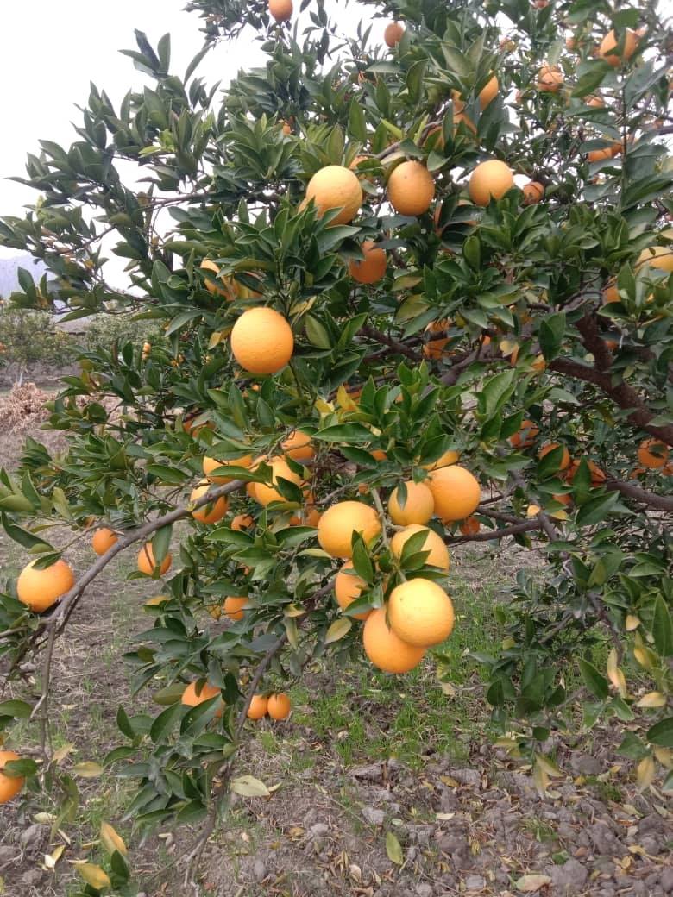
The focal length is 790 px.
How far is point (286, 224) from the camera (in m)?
0.939
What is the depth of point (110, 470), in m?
1.161
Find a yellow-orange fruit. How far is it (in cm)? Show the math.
Position in the image: (421, 612)
Opposite edges: (400, 583), (442, 642)
Apparent size = √((442 - 400)² + (642 - 583)²) = 72 px
Physical size ≈ 7.6 cm
Distance = focal length · physical size / apparent size = 790 · 7.6 / 72 = 83.4 cm
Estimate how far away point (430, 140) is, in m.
1.057
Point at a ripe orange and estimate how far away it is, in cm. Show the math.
Position in the image: (387, 646)
Opposite edges: (366, 622), (410, 669)
Apparent size = √((410 - 366)² + (669 - 622)²) = 64 px
Physical size ≈ 7.4 cm
Distance = focal length · physical size / apparent size = 790 · 7.4 / 64 = 91.3 cm
